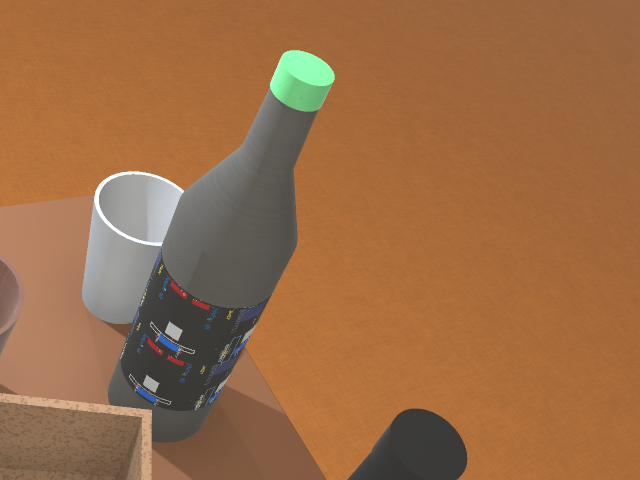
Prompt: Can you measure the bottle located at (220, 262) to the spot at (402, 19)? Reply in plain English.
Response: 2.4 m or so.

Prompt: Please report the distance between the lens and the cup located at (120, 253). Reply in plain English.
Response: Roughly 0.6 m from the viewpoint.

Prompt: The bottle located at (220, 262) — depth? Reply in plain English.
Response: 0.5 m from the camera.

Prompt: Check whether the distance from the camera to the spot at (402, 19) exceeds 1.5 m.
Response: Yep

Prompt: What's the range from the camera to the spot at (622, 187)? Reply in plain English.
Response: Around 2.5 m.

Prompt: Of the spot at (551, 319) and the spot at (343, 53), is the latter farther from the camera?
Response: Yep

Prompt: What's the depth to the spot at (82, 457)? Reply in plain English.
Response: It's about 0.6 m away.

